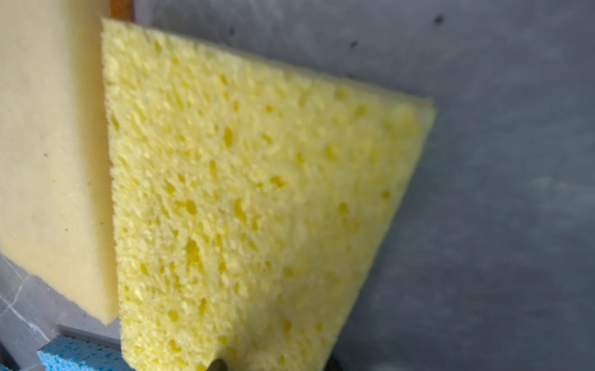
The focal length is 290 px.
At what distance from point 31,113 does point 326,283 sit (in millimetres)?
97

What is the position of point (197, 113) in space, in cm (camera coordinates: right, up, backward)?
(-2.3, 1.5, -6.5)

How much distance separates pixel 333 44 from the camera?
6.7 cm

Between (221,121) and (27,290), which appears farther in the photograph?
(27,290)

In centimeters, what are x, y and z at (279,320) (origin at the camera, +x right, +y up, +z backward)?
(-0.5, -3.2, -7.3)

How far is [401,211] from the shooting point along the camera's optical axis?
0.233ft

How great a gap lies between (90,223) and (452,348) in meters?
0.110

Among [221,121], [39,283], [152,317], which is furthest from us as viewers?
[39,283]

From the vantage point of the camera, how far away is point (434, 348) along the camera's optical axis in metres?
0.077

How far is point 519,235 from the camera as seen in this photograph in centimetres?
6.4

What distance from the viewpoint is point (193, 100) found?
0.213ft

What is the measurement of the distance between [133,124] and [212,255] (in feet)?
0.125

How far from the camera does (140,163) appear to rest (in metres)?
0.077

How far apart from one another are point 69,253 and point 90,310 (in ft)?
0.077

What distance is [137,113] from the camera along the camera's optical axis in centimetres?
7.3

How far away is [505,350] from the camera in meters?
0.071

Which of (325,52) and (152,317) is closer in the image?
(325,52)

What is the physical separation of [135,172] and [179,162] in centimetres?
1.7

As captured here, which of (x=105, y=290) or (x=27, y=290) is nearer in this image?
(x=105, y=290)

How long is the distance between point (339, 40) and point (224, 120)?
1.16 inches

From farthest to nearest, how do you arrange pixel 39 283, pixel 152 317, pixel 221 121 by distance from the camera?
pixel 39 283 → pixel 152 317 → pixel 221 121

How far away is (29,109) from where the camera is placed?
0.083 meters

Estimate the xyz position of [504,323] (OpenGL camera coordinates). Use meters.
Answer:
(0.047, -0.030, -0.069)
